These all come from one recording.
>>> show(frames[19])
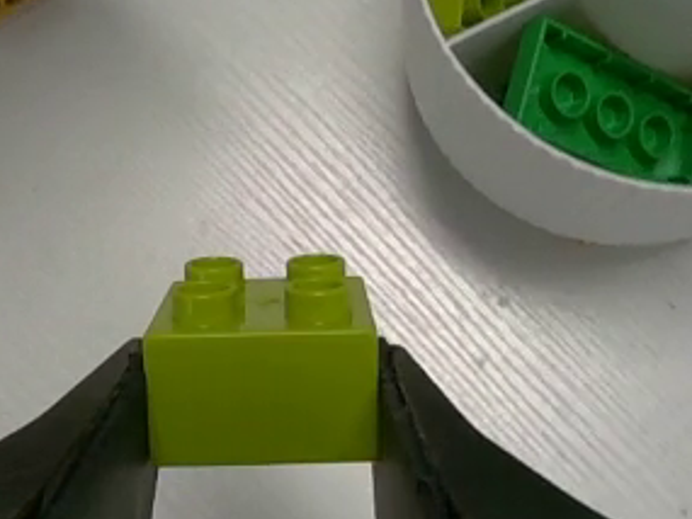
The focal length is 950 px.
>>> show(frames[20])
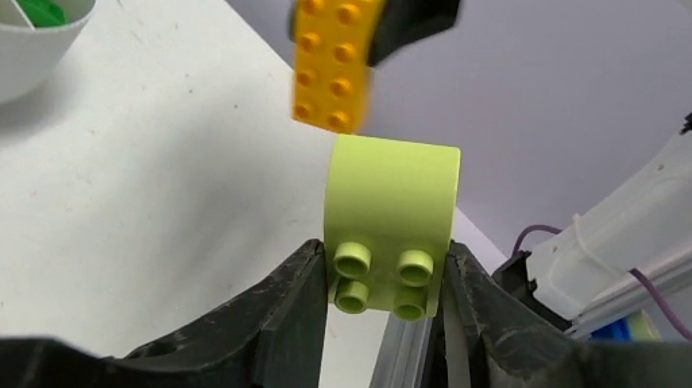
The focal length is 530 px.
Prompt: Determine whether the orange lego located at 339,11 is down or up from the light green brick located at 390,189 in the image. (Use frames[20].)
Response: up

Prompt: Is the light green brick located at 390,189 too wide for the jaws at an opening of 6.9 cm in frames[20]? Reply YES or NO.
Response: NO.

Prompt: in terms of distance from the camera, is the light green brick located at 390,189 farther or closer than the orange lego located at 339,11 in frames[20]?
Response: closer

